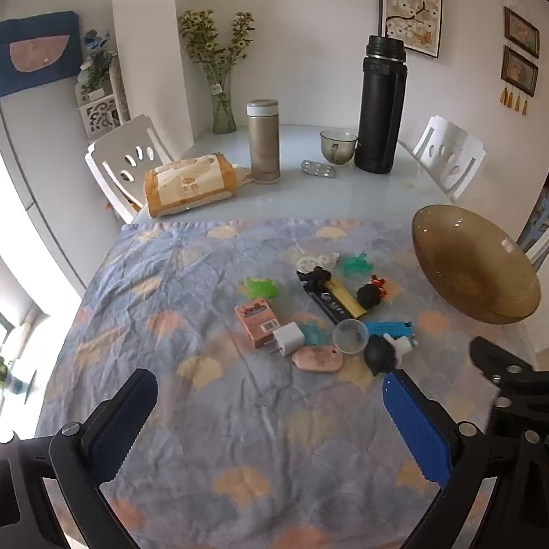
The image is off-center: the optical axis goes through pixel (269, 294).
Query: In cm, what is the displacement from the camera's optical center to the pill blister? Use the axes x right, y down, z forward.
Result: [12.9, -32.0, 63.5]
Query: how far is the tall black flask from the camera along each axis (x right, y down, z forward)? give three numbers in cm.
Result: [26.9, -45.0, 48.9]
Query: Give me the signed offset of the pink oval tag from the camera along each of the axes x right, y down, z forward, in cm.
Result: [5.6, 7.8, 30.1]
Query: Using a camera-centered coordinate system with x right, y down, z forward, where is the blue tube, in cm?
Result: [15.6, 4.6, 32.0]
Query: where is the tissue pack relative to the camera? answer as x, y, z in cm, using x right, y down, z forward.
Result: [-15.8, -22.0, 49.8]
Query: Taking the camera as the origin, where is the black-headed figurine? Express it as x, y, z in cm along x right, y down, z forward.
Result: [12.7, 7.3, 28.0]
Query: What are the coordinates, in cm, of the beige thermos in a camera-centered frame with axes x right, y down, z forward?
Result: [-1.0, -32.9, 51.6]
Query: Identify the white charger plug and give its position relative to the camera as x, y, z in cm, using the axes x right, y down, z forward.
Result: [2.2, 5.4, 30.4]
